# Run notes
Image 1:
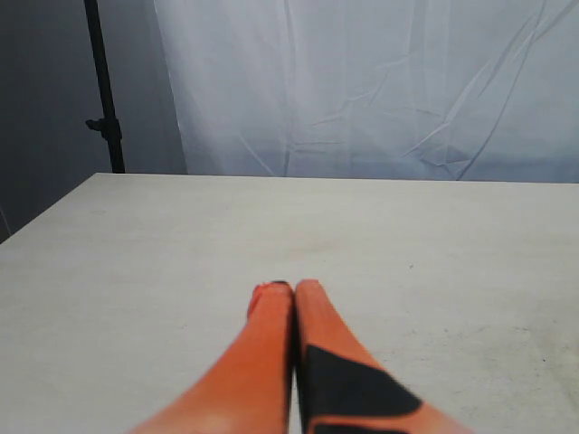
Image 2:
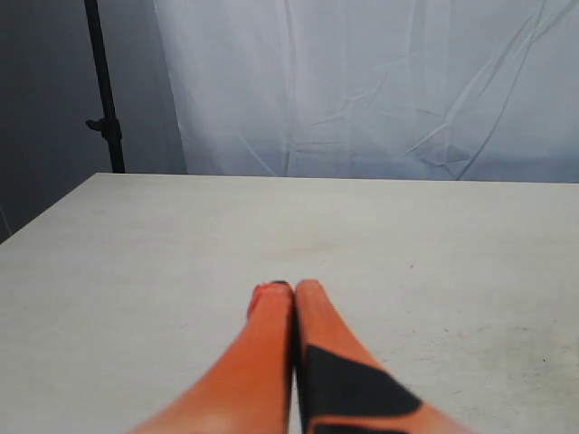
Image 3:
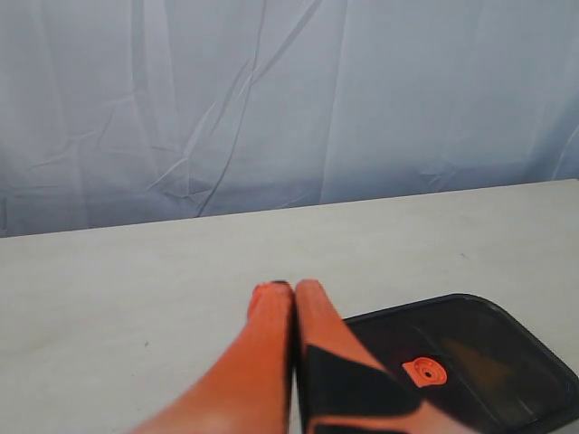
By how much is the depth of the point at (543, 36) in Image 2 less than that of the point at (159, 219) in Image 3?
11.4 centimetres
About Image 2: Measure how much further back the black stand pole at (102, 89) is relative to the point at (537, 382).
38.3 centimetres
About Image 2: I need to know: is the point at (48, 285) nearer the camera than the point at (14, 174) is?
yes
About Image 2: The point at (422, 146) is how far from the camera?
73.4 centimetres
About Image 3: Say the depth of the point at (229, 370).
7.5 centimetres
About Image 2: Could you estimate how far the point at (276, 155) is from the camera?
77.5 centimetres
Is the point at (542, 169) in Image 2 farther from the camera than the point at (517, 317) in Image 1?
yes
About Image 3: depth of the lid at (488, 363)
42.2 centimetres
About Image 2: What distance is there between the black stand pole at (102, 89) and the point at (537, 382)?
69.5 centimetres
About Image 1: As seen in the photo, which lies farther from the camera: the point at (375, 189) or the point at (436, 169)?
the point at (436, 169)
